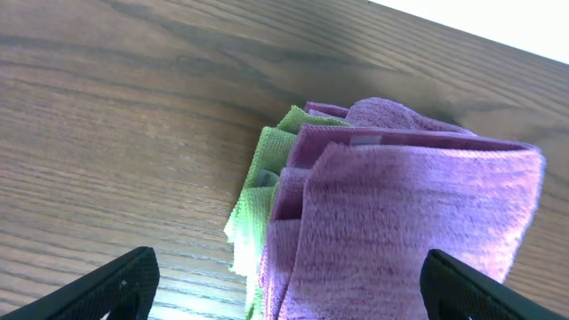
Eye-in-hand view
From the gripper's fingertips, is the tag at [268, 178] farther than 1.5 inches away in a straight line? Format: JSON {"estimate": true}
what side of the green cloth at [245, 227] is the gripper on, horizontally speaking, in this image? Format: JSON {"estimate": "right"}
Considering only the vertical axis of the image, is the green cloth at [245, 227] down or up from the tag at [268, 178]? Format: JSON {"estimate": "down"}
